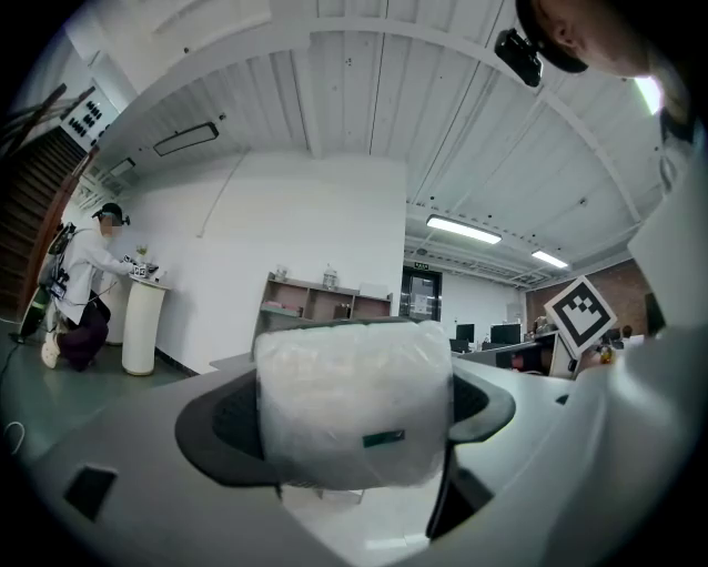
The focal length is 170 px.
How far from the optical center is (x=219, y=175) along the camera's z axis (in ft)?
4.972

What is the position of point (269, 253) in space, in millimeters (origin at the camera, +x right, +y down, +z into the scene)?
(-702, -248, 1287)

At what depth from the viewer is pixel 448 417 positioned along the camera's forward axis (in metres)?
0.073

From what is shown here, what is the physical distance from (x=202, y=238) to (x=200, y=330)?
0.903m

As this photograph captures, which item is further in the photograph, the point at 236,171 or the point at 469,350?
the point at 469,350

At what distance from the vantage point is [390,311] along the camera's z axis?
1104 millimetres

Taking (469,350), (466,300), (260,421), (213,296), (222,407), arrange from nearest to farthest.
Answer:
1. (222,407)
2. (260,421)
3. (213,296)
4. (469,350)
5. (466,300)

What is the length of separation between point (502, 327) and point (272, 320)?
3.033 meters

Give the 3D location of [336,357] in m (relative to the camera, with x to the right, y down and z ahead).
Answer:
(-0.008, 0.035, 0.074)

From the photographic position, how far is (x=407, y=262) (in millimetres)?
3423

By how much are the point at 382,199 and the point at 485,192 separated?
1.581 m

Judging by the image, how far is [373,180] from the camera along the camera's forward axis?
1.527 metres

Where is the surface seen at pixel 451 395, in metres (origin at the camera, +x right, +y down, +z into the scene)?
(0.053, 0.062, 0.074)

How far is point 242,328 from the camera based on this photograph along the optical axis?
113.3 centimetres

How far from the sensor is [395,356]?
7.1 centimetres

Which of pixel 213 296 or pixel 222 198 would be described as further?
pixel 222 198

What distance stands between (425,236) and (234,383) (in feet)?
10.692

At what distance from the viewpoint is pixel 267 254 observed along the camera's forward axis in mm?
1285

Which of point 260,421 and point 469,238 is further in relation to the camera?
point 469,238

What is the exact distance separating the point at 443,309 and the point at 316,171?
3805 mm

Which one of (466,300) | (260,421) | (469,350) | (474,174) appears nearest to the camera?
(260,421)

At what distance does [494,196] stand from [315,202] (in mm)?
2347

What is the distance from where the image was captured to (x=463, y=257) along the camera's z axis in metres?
3.367
